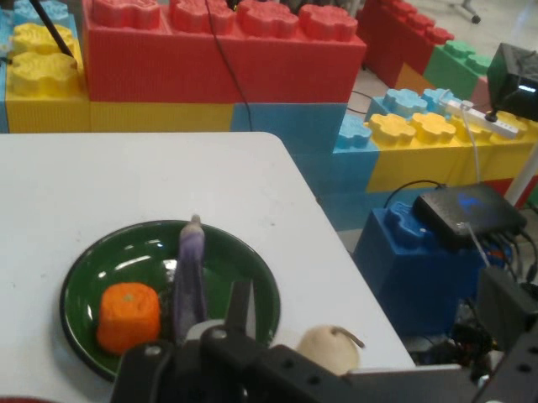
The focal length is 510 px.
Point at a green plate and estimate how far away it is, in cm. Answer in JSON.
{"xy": [150, 243], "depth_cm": 60.7}
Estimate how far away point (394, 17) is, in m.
2.490
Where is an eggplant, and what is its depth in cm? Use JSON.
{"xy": [191, 273], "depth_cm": 55.5}
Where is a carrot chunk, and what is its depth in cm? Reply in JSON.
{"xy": [128, 315], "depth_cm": 48.4}
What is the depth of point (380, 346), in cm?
57.8
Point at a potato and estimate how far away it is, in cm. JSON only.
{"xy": [325, 348], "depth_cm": 45.9}
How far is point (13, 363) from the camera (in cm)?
47.6
